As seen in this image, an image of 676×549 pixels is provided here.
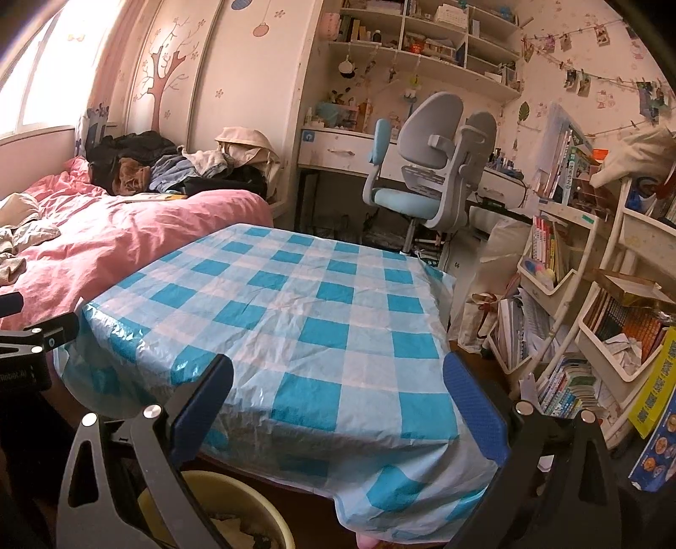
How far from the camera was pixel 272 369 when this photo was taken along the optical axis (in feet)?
0.789

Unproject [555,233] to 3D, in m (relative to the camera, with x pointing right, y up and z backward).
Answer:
(0.711, 0.164, -0.616)

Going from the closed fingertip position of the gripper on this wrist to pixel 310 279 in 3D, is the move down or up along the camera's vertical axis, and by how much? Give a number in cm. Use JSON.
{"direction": "up", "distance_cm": 4.3}

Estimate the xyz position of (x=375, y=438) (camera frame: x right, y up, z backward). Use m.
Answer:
(0.031, -0.131, -0.191)

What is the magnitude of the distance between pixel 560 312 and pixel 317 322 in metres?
0.732

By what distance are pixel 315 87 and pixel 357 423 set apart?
4.925 ft

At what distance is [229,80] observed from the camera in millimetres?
969

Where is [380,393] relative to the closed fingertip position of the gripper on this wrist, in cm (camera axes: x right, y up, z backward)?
(4.0, -6.8, -10.2)

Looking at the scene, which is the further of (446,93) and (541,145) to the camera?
(541,145)

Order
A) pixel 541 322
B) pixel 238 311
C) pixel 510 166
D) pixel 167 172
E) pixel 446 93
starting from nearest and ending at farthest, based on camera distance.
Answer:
pixel 238 311 → pixel 446 93 → pixel 541 322 → pixel 167 172 → pixel 510 166

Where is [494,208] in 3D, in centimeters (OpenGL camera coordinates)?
(69.6, 33.7, -97.6)

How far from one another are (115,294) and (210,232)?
0.323m

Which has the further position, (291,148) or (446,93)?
(291,148)

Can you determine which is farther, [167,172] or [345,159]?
[345,159]

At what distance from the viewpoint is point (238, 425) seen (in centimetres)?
20.7

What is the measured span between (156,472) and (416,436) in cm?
20.6

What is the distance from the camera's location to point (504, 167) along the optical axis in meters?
1.207

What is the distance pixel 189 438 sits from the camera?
65mm

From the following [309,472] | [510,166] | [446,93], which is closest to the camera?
[309,472]

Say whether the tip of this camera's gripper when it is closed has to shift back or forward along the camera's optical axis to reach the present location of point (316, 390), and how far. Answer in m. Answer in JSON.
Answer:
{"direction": "forward", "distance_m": 0.096}

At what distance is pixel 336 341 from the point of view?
0.984 feet

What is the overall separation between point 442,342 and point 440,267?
110.7 centimetres

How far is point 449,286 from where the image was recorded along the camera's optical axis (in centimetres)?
57.8

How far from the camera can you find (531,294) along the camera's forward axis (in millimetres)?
737

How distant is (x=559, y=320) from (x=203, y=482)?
2.998 feet

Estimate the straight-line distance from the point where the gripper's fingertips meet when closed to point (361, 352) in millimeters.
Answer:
165

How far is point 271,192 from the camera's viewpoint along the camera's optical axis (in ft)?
3.693
